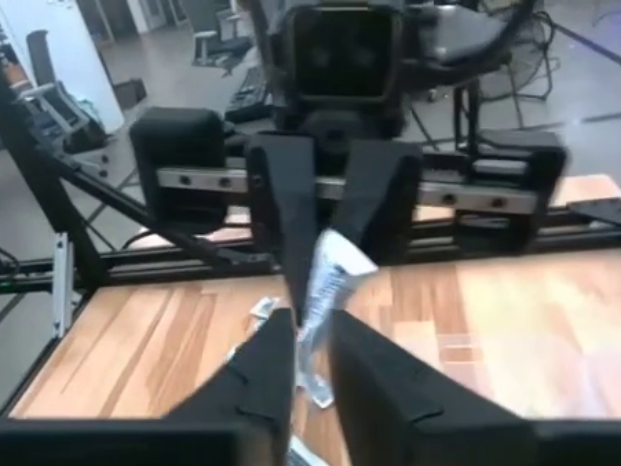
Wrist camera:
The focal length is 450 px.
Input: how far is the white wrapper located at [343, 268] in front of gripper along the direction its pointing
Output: Approx. 29 millimetres
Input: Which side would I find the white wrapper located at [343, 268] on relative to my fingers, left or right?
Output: Right
